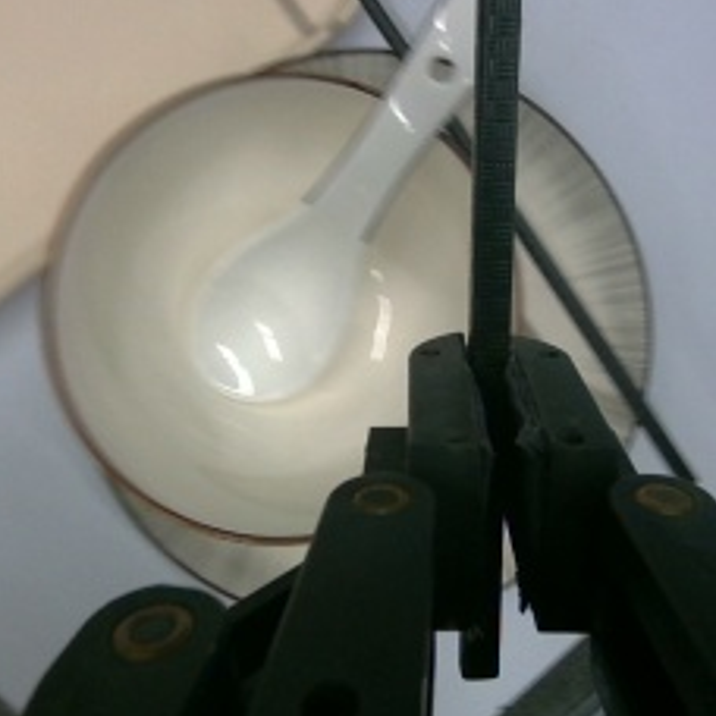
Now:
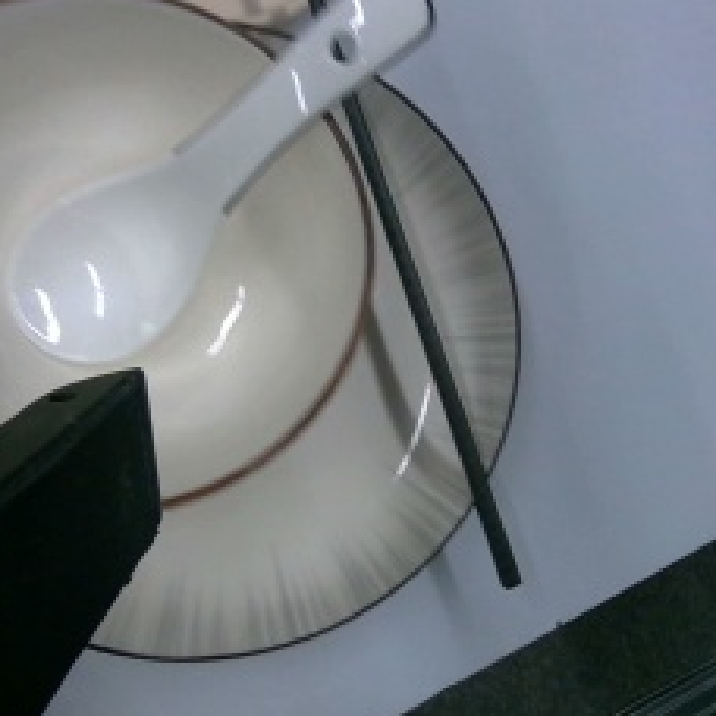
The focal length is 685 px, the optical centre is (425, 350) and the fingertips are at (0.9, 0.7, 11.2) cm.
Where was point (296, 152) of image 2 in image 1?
[418, 173]
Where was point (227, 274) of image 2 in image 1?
[368, 291]
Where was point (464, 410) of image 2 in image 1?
[604, 339]
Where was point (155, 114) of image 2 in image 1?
[274, 170]
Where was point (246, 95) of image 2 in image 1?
[363, 136]
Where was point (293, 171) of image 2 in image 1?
[413, 186]
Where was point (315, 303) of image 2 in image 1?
[454, 286]
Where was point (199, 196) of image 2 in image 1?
[337, 233]
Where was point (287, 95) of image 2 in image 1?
[398, 125]
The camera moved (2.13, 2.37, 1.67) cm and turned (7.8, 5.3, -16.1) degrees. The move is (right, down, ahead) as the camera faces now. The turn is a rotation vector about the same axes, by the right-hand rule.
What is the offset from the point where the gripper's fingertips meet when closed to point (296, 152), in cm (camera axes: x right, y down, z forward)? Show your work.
Match in image 1: (418, 173)
Lens distortion: small
With the camera's turn undone = (418, 173) rotated by (-7.8, -5.3, 16.1) degrees = (392, 264)
Parallax in y = 264 − 152 = 112 px
Pixels from centre = 264 − 350 = -86 px
Depth = (focal length × move down − pixels from centre × move ahead) / parallax = (685 × 2.37 − (-86) × 1.67) / 112 = (1623.45 − (-143.62)) / 112 = 1767.07 / 112 = 15.8 cm
Right of the camera = (x − centre x) × depth / focal length = (296 − 425) × 15.8 / 685 = -3.0 cm
Down from the camera = (y − centre y) × depth / focal length = (152 − 350) × 15.8 / 685 = -4.6 cm
Offset = (right, down, depth) − fingertips = (-3.0, -4.6, 15.8) − (0.9, 0.7, 11.2) = (-3.9, -5.3, 4.6) cm
Would closing now pinch that exact spot? no
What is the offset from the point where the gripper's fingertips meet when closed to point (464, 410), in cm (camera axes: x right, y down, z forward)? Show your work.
Match in image 1: (604, 339)
Lens distortion: small
With the camera's turn undone = (604, 339) rotated by (-7.8, -5.3, 16.1) degrees = (523, 472)
Parallax in y = 472 − 410 = 62 px
Pixels from centre = 472 − 350 = 122 px
Depth = (focal length × move down − pixels from centre × move ahead) / parallax = (685 × 2.37 − 122 × 1.67) / 62 = (1623.45 − 203.74) / 62 = 1419.71 / 62 = 22.9 cm
Right of the camera = (x − centre x) × depth / focal length = (464 − 425) × 22.9 / 685 = 1.3 cm
Down from the camera = (y − centre y) × depth / focal length = (410 − 350) × 22.9 / 685 = 2.0 cm
Offset = (right, down, depth) − fingertips = (1.3, 2.0, 22.9) − (0.9, 0.7, 11.2) = (0.4, 1.3, 11.7) cm
Would closing now pinch that exact spot? no
